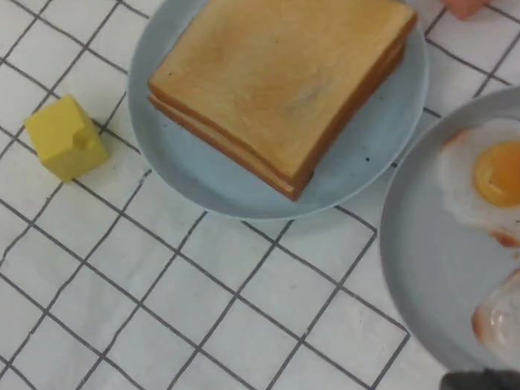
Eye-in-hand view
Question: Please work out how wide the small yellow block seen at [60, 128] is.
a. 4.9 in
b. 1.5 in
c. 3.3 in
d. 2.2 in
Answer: b

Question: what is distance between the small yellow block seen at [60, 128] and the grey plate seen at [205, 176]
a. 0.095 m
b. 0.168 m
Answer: a

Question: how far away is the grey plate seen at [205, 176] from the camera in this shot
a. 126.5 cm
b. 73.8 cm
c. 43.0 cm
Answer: c

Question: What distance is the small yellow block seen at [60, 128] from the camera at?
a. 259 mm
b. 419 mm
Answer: b

